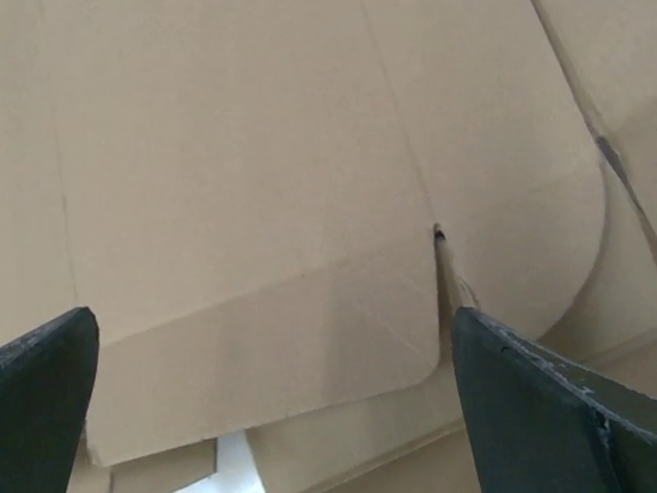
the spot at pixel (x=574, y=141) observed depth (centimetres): 22.1
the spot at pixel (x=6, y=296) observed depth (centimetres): 35.6
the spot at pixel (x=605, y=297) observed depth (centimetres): 20.4
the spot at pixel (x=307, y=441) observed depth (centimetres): 25.3
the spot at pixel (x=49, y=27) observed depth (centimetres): 37.0
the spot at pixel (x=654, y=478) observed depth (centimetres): 7.1
